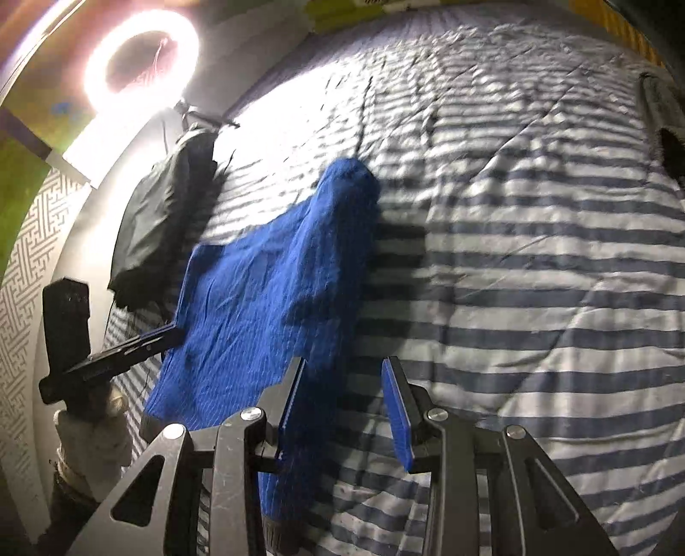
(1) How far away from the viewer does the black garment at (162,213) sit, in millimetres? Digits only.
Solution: 286
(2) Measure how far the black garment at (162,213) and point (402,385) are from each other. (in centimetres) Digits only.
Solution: 35.9
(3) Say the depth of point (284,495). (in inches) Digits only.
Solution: 4.3
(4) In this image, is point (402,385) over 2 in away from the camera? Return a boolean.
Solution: True
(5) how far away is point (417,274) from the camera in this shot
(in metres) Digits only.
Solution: 0.149
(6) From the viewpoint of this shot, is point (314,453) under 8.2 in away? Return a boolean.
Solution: True
